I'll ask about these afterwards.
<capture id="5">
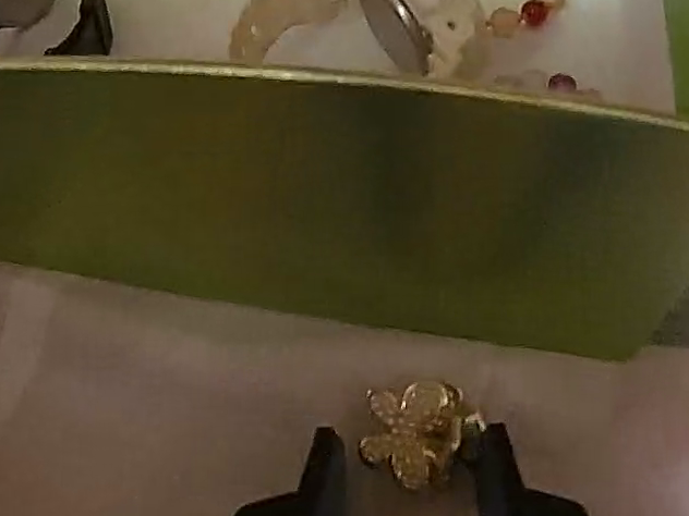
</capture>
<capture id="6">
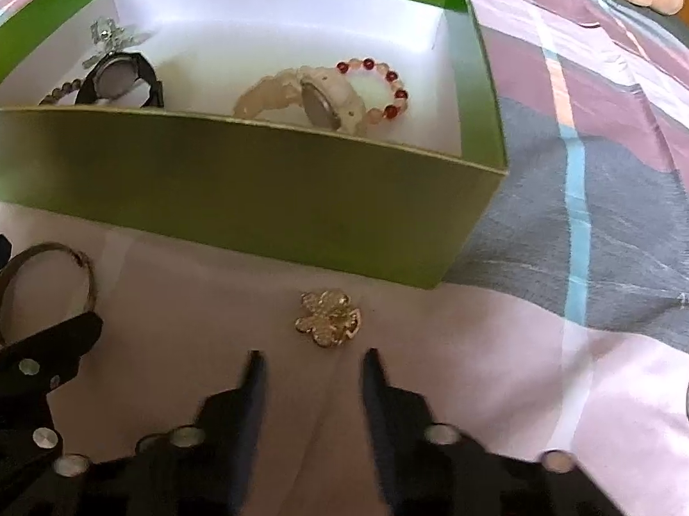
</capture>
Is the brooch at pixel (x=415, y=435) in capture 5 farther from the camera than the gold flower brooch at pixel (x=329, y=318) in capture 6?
No.
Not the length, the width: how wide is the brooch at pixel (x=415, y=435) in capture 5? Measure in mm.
Around 20 millimetres.
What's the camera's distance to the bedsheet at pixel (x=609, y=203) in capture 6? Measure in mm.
Around 189 millimetres.
